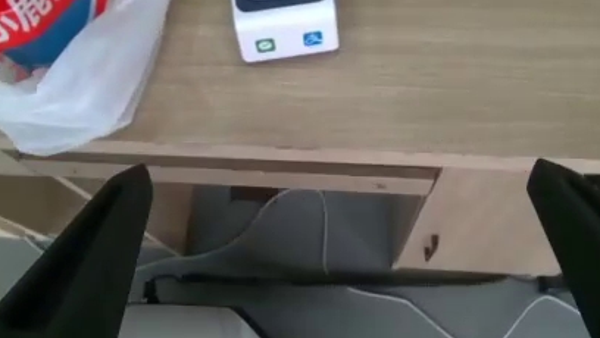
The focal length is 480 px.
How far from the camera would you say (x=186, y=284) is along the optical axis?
1097 millimetres

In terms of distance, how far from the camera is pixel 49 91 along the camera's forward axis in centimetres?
38.6

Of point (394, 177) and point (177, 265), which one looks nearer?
point (394, 177)

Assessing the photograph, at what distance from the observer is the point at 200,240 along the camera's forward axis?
1.087m

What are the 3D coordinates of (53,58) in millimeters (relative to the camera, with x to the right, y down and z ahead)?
(-216, -97, 423)

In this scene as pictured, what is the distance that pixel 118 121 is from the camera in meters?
0.436

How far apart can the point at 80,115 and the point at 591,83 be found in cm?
44.6

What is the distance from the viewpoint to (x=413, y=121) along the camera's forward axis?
16.48 inches

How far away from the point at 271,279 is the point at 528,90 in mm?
748

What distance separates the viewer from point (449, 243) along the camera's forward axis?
71.4 cm

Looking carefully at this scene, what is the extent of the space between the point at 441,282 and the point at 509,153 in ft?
2.612

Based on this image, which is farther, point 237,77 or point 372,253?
point 372,253

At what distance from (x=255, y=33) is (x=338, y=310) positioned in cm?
82.6

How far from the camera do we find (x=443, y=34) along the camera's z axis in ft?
1.490

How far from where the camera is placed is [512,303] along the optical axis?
1095 millimetres

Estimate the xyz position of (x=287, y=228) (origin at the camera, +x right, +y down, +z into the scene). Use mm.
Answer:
(-28, 134, 1082)

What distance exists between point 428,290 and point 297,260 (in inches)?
12.97

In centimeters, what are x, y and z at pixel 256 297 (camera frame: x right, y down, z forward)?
(-10.4, 30.7, 112.7)

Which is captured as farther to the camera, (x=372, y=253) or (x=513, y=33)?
(x=372, y=253)

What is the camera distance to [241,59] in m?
0.459

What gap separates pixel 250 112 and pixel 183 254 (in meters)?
0.728
